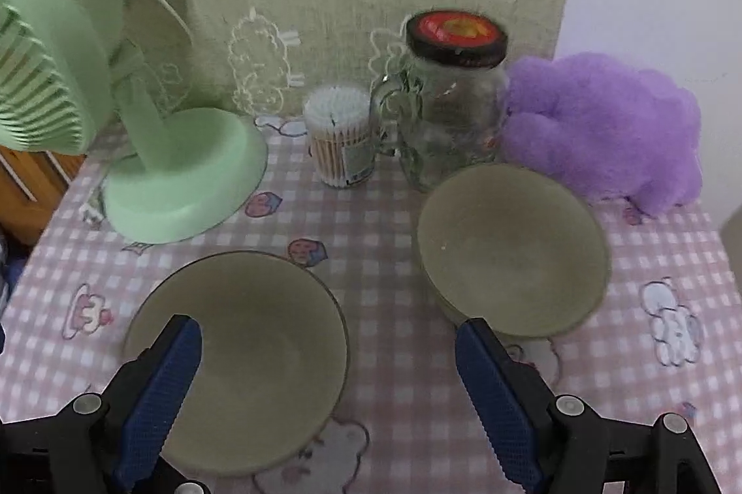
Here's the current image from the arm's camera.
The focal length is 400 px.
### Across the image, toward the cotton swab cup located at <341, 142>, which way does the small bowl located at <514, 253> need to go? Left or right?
left

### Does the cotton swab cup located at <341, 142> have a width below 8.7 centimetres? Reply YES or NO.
YES

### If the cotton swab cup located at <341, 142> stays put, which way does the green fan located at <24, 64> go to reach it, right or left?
right

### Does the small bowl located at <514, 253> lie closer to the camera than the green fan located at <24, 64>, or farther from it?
farther

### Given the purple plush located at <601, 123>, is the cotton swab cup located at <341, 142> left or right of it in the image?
left

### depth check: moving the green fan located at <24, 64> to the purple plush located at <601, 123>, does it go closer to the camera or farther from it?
farther

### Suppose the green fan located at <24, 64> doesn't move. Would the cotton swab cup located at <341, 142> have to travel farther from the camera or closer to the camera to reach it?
closer

